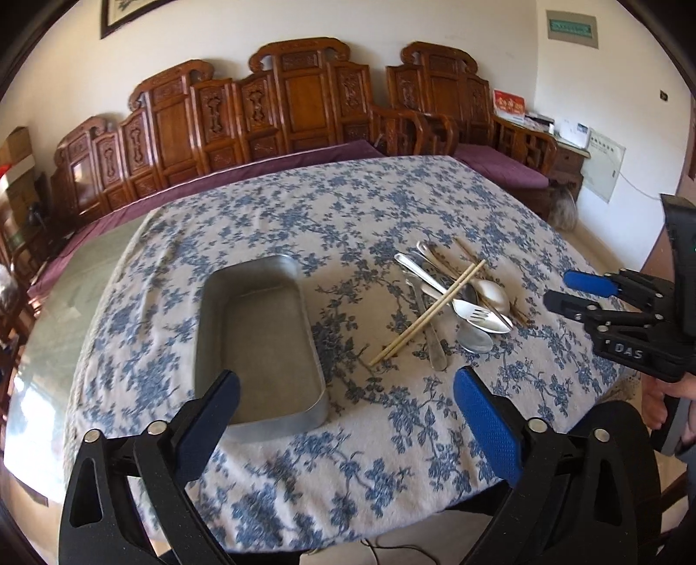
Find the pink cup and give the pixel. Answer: no pink cup in this image
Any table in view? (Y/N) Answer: Y
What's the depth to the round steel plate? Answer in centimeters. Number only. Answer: not in this picture
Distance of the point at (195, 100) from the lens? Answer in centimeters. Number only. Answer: 92.0
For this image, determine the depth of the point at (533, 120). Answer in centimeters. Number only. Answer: 120.3
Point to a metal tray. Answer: (261, 339)
